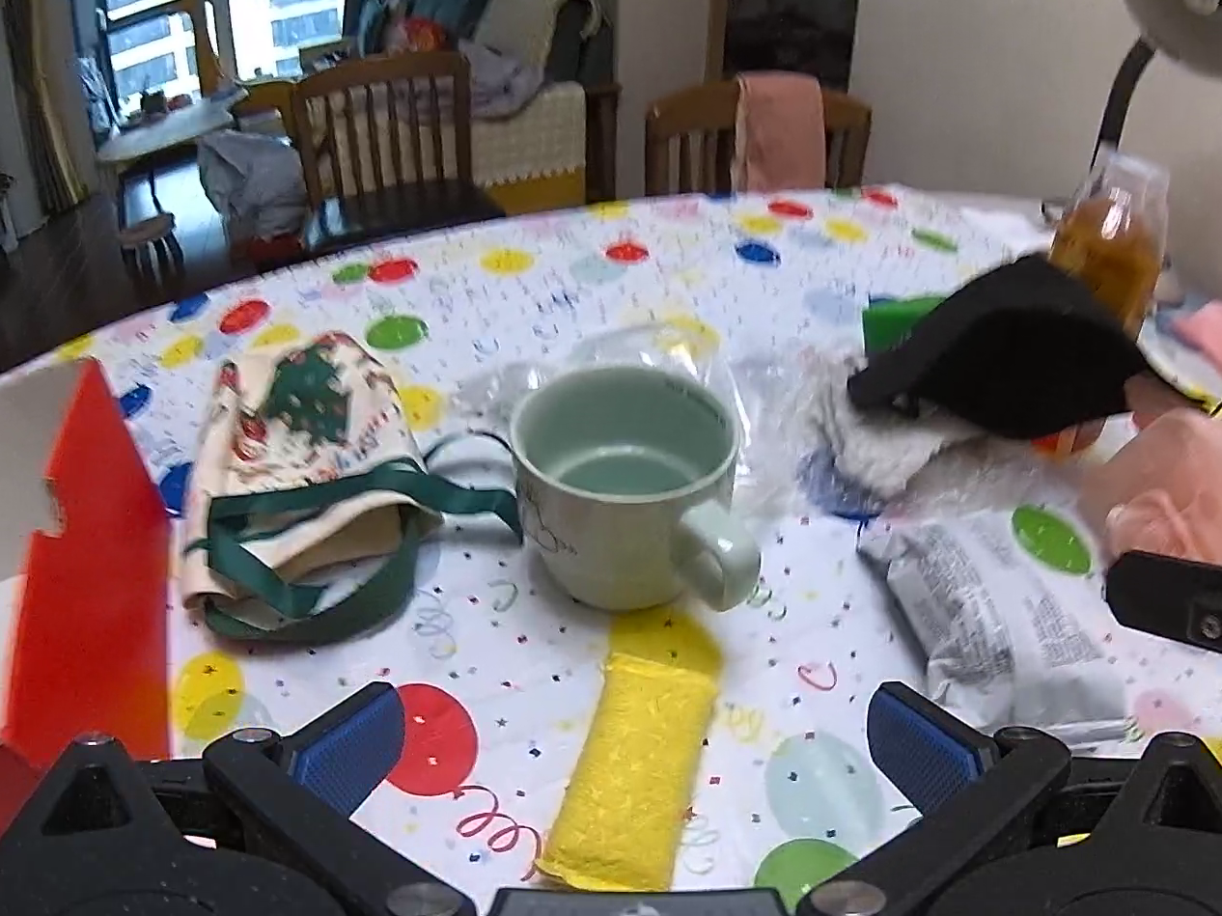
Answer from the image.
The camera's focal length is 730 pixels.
Q1. Could you tell me whether the green mug at column 625, row 454 would fit into a gap 50 mm wide? Answer yes or no.
A1. No

Q2. How far back from the lens is the green mug at column 625, row 454 in millimeters?
A2. Approx. 312 mm

Q3. So how far away from us is the red box at column 19, row 519 in this picture in millimeters?
A3. Approx. 275 mm

